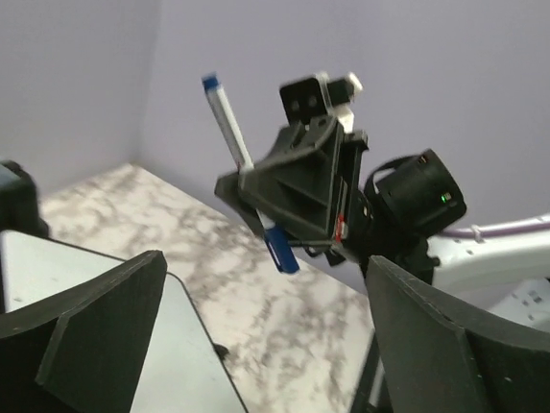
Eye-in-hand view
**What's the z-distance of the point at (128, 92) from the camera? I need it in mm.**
About 860 mm

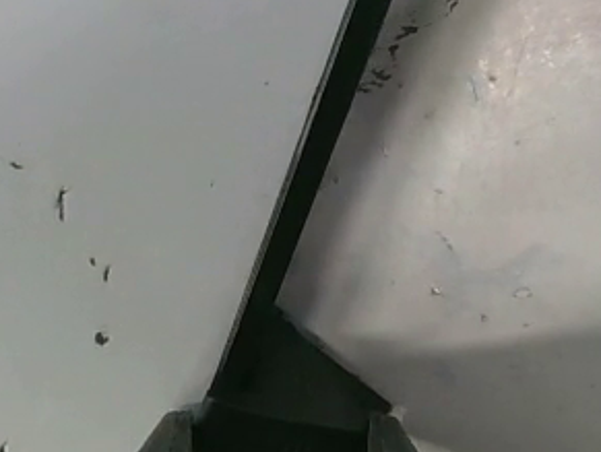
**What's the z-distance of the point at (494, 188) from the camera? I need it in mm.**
About 131 mm

